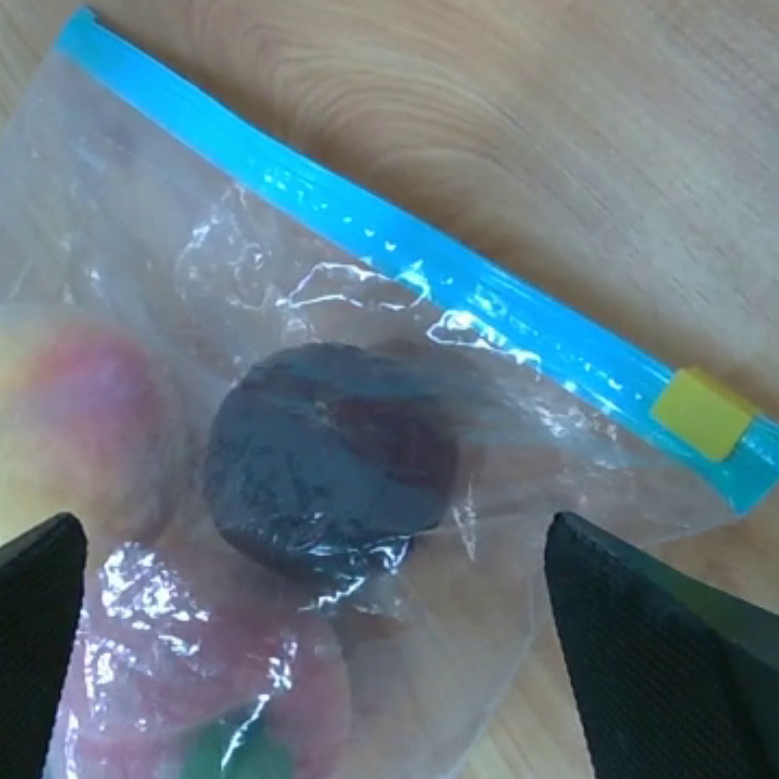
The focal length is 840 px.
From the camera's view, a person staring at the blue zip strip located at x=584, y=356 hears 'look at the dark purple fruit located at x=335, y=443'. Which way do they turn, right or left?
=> left
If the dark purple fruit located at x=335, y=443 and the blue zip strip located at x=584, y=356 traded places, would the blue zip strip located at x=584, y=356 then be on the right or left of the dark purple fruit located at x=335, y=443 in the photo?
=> left
